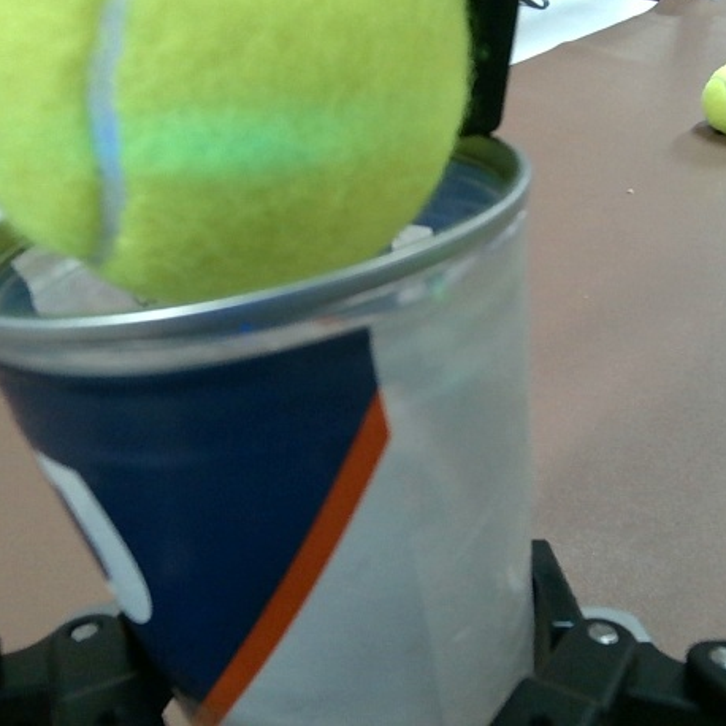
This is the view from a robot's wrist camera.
Question: Give the lateral move that would center the gripper on the tennis ball @ column 198, row 130. Answer in mm.
Answer: 12 mm left.

Question: Give the lateral move that would center the gripper on the can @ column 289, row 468. Answer in mm.
Answer: 4 mm left.

Question: As viewed from the wrist camera, by how much is the can above or below the gripper's line (mm)?
Answer: 56 mm up.

Question: Vertically, in the tool's frame, how far is it from the tool tip's line to the tennis ball @ column 198, row 130 (mm)?
Answer: 94 mm up.

